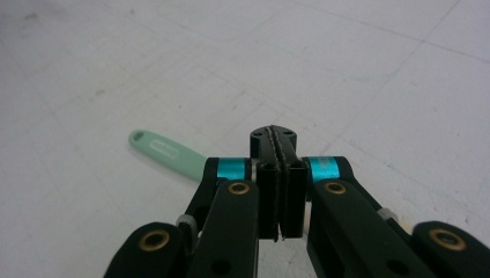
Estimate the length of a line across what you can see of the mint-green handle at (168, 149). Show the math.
True size ~ 1.7 cm
Edge pixels: (162, 163), (173, 141)
Size in the image = sqrt((173 - 162)**2 + (163 - 141)**2) = 25 px
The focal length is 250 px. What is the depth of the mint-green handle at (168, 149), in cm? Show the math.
Distance = focal length * true size / size in the image = 250 * 1.7 / 25 = 17.0 cm
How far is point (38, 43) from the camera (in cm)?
29.1
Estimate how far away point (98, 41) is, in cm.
27.6
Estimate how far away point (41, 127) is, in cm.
20.4
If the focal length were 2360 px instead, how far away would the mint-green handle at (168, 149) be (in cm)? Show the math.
Distance = focal length * true size / size in the image = 2360 * 1.7 / 25 = 160.5 cm
